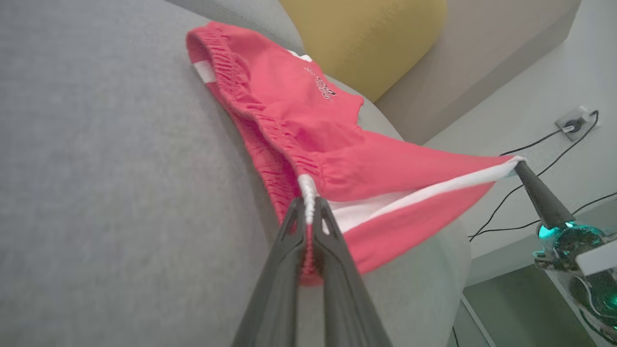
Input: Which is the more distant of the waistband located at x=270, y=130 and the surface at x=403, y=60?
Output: The surface at x=403, y=60.
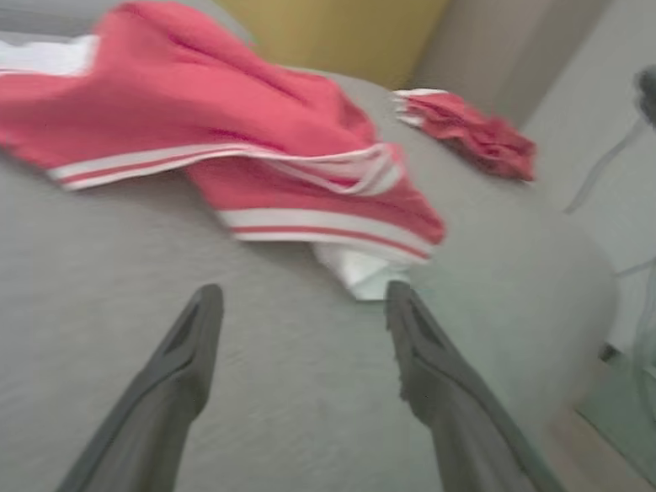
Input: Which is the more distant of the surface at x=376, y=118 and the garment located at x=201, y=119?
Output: The surface at x=376, y=118.
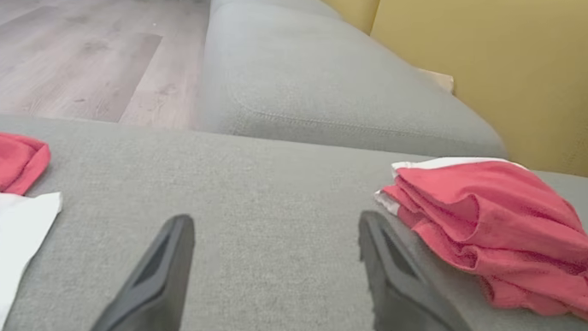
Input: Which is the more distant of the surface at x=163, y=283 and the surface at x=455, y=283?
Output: The surface at x=455, y=283.
